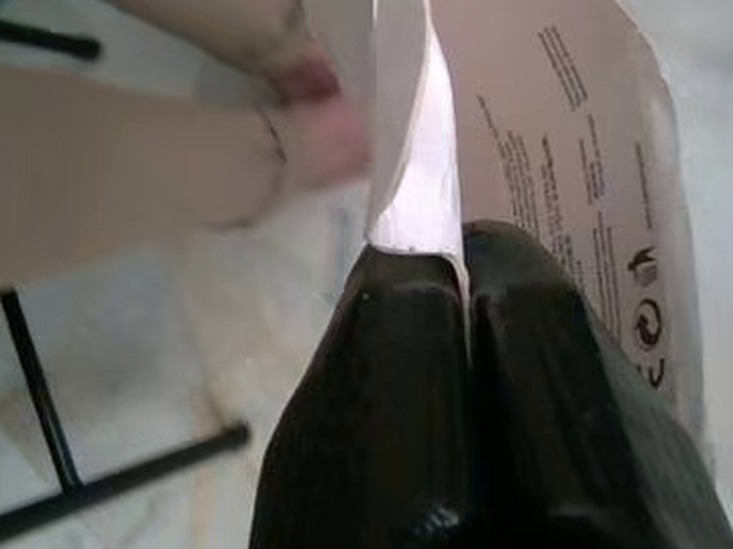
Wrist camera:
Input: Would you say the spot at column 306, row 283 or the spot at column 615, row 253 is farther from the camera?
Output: The spot at column 306, row 283.
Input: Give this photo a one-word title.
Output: Grasp
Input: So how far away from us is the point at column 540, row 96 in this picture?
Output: 5.7 inches.
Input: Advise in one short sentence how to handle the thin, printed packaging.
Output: Hold it gently by the edge so it doesn't crease or tear.
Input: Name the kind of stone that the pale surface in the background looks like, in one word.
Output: Marble
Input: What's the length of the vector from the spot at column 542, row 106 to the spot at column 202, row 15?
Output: 15.1 inches.
